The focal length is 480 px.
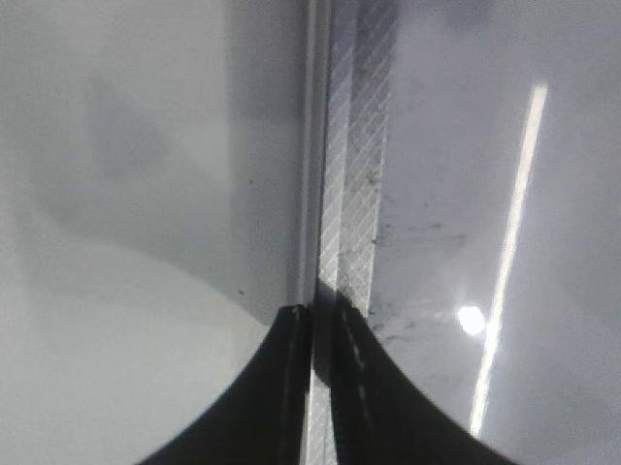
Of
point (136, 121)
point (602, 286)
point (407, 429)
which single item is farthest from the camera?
point (602, 286)

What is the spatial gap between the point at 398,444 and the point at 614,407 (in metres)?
0.16

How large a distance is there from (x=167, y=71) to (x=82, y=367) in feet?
0.25

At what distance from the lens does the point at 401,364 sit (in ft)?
0.45

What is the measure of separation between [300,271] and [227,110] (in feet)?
0.15

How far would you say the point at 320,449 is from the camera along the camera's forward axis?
0.448ft

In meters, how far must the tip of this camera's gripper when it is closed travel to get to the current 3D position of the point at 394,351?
0.03

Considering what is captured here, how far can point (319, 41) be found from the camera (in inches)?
4.13

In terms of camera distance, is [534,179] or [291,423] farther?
[534,179]

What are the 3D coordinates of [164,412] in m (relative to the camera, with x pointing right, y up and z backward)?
(-0.040, -0.054, -0.132)

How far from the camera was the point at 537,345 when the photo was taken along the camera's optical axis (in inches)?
6.08

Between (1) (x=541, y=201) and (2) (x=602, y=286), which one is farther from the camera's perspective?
(2) (x=602, y=286)

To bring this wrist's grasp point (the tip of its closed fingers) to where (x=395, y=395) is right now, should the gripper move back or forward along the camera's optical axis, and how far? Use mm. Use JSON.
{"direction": "back", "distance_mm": 41}

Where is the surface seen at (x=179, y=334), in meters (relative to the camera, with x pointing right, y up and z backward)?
(-0.034, -0.031, -0.125)

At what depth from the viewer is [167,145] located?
0.11 metres

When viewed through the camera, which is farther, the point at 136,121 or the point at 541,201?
the point at 541,201

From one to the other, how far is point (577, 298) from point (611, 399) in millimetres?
55

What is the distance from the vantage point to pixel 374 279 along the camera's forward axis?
0.12m

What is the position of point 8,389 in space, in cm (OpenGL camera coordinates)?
(-7.3, -4.2, -11.5)

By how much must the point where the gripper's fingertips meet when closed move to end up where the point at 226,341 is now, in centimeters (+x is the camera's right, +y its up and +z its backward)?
(-2.6, 0.1, -1.0)

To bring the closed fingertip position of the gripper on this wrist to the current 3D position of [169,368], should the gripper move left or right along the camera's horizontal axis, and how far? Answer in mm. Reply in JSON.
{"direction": "left", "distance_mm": 40}

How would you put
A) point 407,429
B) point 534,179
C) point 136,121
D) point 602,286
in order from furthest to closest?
point 602,286 → point 534,179 → point 136,121 → point 407,429

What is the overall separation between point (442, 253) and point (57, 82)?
100 mm

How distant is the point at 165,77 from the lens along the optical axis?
10.1 centimetres

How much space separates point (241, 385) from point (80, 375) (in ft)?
0.20

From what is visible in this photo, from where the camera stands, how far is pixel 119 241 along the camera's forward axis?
11.1 cm

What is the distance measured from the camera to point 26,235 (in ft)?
0.34
